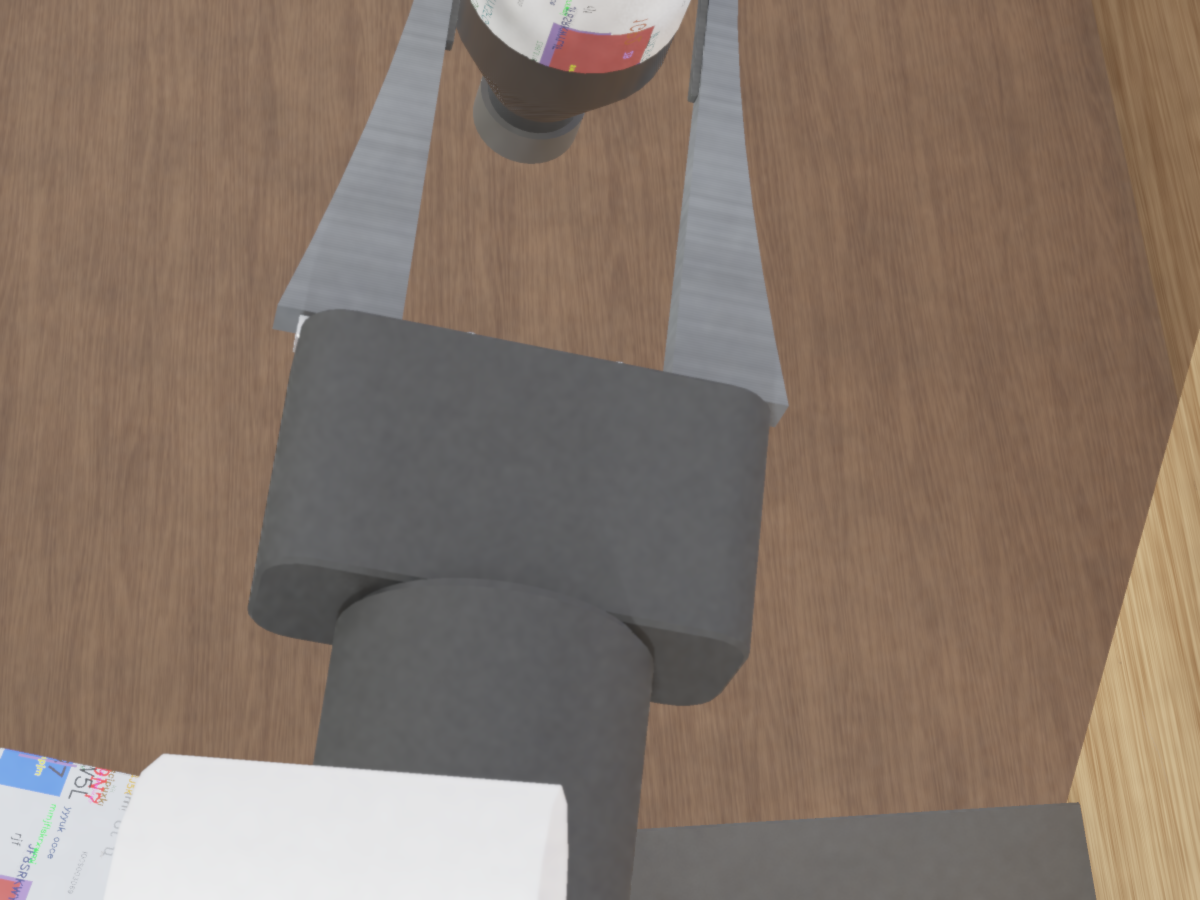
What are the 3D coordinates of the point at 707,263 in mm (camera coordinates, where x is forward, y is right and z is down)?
(608, 25, -44)

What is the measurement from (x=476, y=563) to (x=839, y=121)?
145.6 centimetres

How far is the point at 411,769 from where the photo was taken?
51.4 centimetres

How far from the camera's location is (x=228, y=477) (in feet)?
5.891

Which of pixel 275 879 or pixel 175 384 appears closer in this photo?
pixel 275 879

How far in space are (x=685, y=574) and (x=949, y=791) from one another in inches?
44.50

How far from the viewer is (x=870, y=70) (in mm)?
1986

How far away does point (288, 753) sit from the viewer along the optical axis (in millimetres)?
1676

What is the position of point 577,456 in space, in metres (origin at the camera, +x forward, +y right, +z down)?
(0.559, -0.005, 0.001)

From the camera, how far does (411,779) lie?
379 mm

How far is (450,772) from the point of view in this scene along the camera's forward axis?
1.681ft

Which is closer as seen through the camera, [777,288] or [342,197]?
[342,197]

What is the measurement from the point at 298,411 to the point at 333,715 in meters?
0.067

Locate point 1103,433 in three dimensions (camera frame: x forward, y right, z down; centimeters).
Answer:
(179.6, 35.0, -1.1)

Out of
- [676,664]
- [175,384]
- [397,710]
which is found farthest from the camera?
[175,384]

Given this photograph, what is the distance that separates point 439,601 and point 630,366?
0.076 meters

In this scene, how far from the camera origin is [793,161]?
193.8cm

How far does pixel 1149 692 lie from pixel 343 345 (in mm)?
320

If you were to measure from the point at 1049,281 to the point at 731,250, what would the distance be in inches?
50.98

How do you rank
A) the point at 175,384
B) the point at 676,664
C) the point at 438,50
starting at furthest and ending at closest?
1. the point at 175,384
2. the point at 438,50
3. the point at 676,664

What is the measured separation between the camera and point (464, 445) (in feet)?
1.819

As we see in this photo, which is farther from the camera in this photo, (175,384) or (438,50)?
(175,384)

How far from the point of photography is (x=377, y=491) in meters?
0.546
